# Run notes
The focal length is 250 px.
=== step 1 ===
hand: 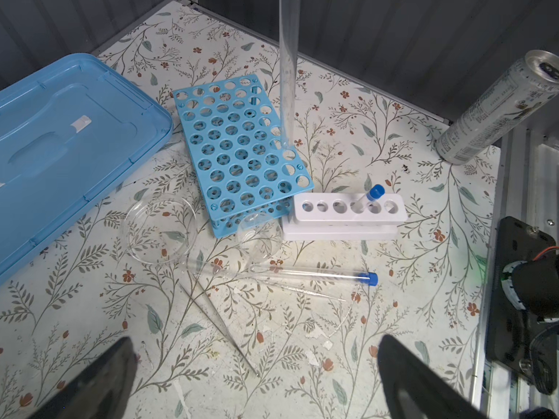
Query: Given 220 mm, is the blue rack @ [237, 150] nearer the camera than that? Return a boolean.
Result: False
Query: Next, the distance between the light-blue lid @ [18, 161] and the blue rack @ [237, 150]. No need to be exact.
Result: 312 mm.
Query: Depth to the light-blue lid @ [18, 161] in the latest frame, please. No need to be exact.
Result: 308 mm.
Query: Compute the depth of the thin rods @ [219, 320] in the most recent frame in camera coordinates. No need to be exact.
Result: 279 mm.
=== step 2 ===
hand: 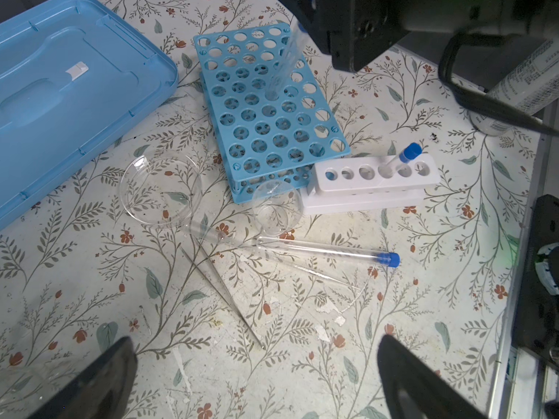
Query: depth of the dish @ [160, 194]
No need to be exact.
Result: 282 mm.
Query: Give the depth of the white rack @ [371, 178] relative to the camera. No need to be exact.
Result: 282 mm.
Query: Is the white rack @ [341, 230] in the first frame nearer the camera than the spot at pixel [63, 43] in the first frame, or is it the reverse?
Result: The white rack @ [341, 230] in the first frame.
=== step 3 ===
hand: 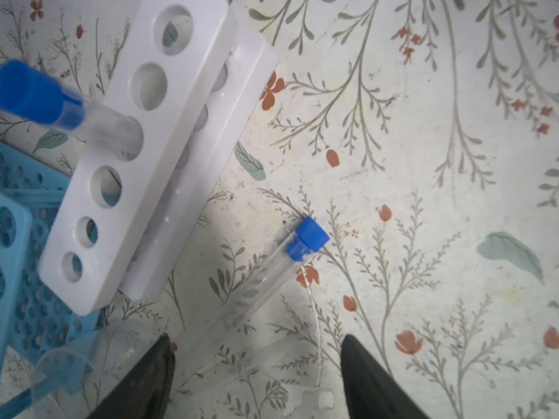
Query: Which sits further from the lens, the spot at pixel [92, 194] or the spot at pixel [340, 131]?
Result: The spot at pixel [340, 131].
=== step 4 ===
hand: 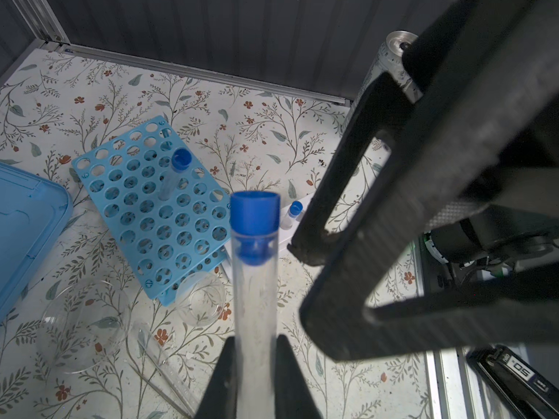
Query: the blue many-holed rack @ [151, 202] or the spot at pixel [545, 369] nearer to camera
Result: The blue many-holed rack @ [151, 202].
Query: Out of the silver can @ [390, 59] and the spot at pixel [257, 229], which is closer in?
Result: The spot at pixel [257, 229].
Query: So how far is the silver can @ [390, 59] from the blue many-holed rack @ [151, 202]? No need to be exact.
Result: 337 mm.
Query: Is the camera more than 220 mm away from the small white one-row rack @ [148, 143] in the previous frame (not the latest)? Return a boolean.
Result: False
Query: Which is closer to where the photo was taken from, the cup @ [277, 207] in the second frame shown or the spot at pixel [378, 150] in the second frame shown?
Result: The cup @ [277, 207] in the second frame shown.
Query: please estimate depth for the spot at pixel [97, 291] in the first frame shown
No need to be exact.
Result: 268 mm.
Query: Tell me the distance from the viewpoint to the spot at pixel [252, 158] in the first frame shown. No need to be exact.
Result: 306 mm.
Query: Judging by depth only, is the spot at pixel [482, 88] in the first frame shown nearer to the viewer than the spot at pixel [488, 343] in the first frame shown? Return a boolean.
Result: False
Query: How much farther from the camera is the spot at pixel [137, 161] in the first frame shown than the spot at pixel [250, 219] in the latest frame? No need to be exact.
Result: 258 mm.
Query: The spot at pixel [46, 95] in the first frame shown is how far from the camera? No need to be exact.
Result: 359 mm.
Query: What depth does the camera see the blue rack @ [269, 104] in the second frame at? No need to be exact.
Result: 277 mm.
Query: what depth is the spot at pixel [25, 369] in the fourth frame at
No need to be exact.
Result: 238 mm.
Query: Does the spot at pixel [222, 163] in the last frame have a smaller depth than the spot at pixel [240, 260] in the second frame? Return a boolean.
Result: False
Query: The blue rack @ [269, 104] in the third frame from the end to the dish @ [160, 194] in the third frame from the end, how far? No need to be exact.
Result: 160 mm.
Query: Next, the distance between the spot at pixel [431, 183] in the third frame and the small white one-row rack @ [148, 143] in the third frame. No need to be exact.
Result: 129 mm.
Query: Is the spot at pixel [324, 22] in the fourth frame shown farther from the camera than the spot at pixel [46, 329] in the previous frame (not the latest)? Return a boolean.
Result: True
